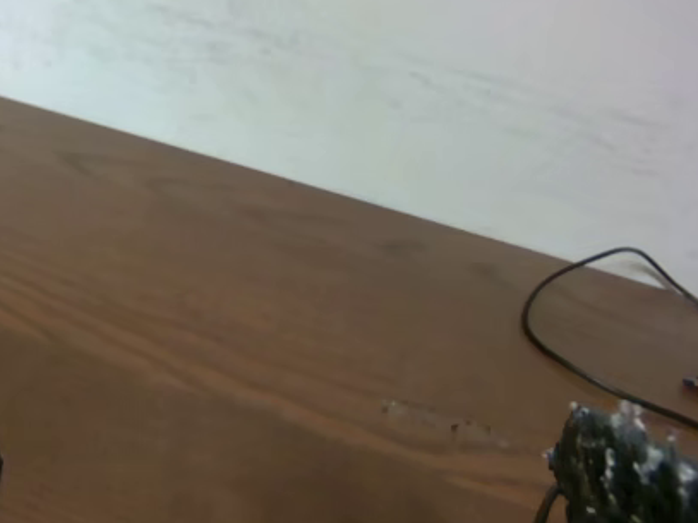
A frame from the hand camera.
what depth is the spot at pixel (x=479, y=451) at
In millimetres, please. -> 347 millimetres
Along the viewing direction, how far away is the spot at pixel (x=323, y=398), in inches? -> 13.6 inches
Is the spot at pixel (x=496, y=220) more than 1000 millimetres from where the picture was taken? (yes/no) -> no
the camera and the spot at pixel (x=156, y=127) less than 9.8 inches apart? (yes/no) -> no
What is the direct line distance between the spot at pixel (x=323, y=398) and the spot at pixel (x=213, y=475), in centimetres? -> 9.1 centimetres
